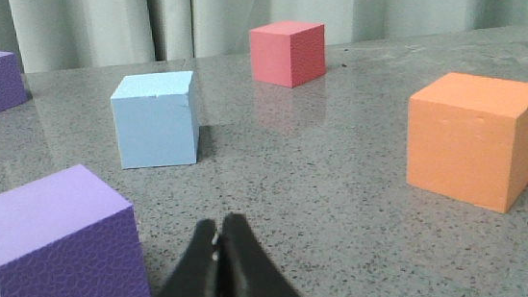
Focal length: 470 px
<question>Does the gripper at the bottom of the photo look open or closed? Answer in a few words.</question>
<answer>It looks closed.</answer>
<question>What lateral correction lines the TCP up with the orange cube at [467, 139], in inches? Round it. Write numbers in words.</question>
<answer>six inches right</answer>
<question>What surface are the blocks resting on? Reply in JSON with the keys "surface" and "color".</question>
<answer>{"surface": "speckled countertop", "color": "grey"}</answer>
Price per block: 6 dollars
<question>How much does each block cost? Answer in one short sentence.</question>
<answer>Each block costs 6 dollars.</answer>
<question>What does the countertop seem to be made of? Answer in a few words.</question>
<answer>Speckled stone, perhaps granite.</answer>
